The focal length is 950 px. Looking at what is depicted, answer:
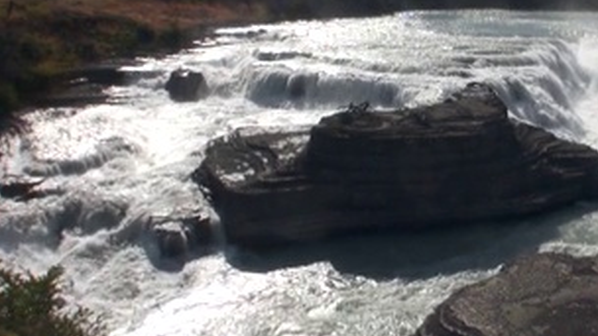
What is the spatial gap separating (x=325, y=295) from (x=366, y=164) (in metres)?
5.27

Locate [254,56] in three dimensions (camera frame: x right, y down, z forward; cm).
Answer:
(-197, -508, 4338)

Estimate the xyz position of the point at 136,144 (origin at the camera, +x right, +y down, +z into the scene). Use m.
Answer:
(-5.17, -0.78, 31.58)

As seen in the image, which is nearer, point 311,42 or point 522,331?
point 522,331

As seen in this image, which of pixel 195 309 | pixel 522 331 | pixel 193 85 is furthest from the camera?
pixel 193 85

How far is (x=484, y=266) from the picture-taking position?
76.1 feet

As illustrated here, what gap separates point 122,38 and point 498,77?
20136mm

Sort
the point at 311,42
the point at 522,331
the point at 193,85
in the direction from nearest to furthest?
the point at 522,331 → the point at 193,85 → the point at 311,42

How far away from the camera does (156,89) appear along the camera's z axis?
39843mm

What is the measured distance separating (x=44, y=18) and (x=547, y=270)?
3352cm

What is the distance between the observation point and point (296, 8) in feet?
225

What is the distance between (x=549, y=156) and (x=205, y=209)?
401 inches

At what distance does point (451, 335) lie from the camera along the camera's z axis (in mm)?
16626

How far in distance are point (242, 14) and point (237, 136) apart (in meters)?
35.9

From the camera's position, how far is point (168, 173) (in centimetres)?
2891

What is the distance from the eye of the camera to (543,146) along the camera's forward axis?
2827 centimetres

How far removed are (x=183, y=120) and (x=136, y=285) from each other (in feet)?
42.1

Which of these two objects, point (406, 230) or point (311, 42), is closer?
point (406, 230)

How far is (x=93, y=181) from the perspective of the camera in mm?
28513

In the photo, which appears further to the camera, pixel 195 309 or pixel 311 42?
pixel 311 42

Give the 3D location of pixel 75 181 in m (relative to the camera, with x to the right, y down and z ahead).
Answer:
(-6.36, 0.37, 28.50)

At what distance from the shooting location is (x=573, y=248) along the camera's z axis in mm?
23788

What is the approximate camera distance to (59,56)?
144 feet
